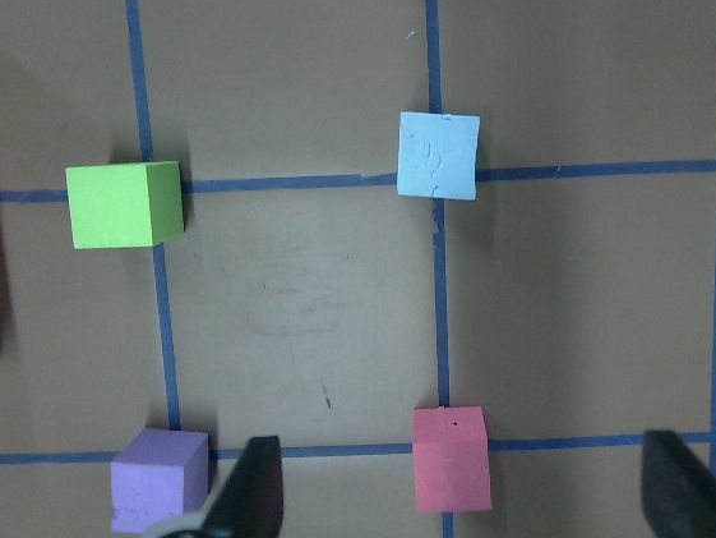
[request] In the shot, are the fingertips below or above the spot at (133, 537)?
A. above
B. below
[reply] A.
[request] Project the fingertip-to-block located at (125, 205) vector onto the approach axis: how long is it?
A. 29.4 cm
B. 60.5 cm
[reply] A.
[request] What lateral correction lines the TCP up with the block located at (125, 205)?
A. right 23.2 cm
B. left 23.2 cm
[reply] B.
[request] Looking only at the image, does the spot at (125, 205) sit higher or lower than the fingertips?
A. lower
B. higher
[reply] B.
